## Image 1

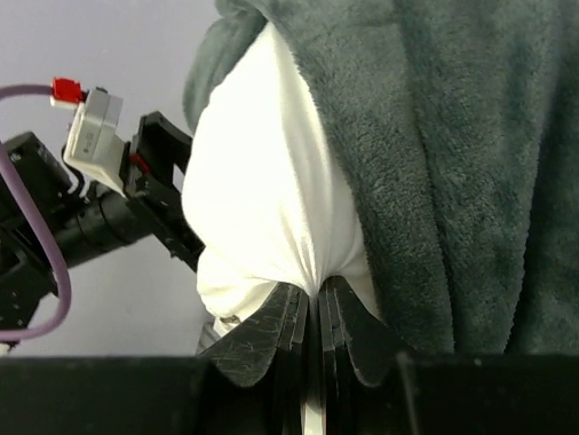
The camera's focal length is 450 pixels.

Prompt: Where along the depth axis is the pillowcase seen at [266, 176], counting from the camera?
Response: About 12.4 cm.

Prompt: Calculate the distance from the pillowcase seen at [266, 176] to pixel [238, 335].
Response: About 4.9 cm.

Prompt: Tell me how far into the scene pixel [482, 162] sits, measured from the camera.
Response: About 12.6 cm.

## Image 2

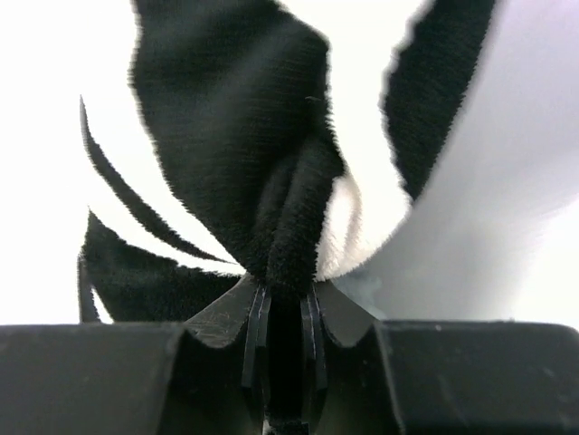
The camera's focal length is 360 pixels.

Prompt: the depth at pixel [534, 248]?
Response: About 21.5 cm.

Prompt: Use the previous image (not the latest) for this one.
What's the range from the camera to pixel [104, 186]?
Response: About 37.9 cm.

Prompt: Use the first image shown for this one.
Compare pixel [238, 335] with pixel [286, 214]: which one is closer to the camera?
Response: Pixel [238, 335].

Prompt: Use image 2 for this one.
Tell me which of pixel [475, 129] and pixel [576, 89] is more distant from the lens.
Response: Pixel [475, 129].

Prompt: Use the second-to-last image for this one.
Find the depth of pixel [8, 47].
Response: About 60.2 cm.

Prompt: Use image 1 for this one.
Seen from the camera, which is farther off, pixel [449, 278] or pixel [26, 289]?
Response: Pixel [26, 289].

